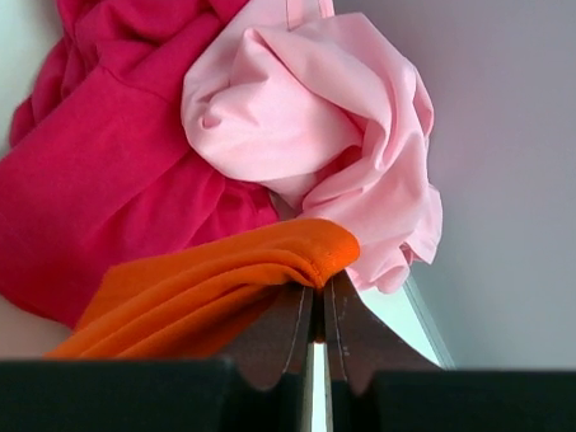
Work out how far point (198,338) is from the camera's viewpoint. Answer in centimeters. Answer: 11.8 centimeters
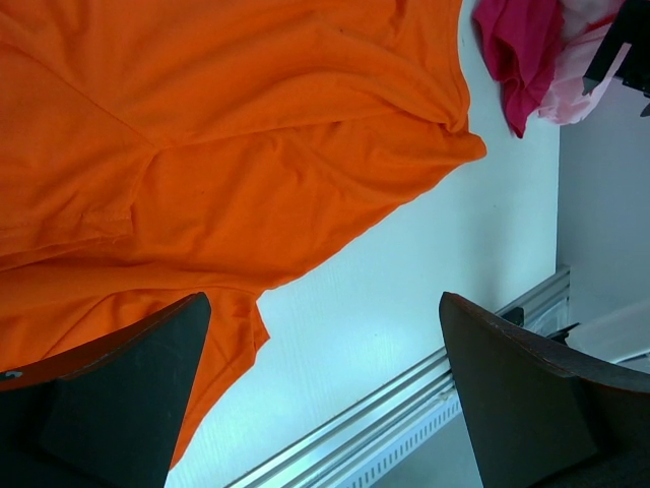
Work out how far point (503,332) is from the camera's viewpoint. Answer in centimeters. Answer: 9.9 centimeters
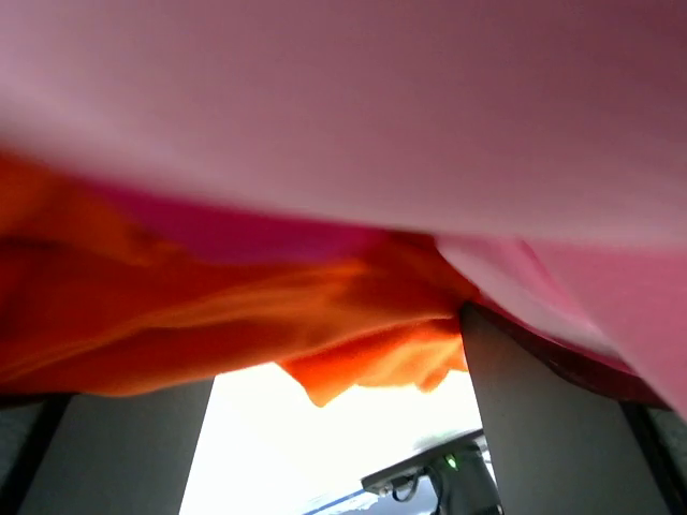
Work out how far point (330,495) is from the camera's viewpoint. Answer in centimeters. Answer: 46.1 centimeters
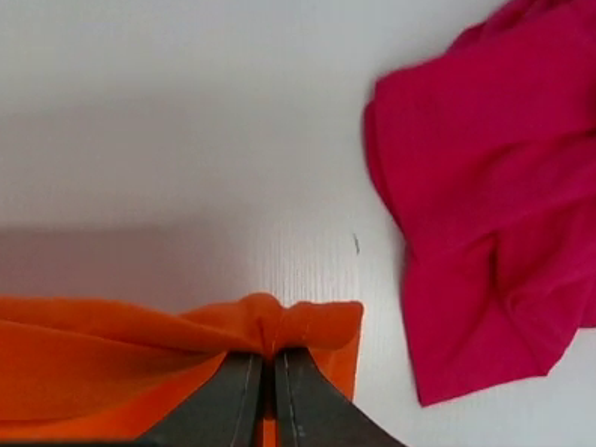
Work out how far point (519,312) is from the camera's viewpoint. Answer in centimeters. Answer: 36.0 centimeters
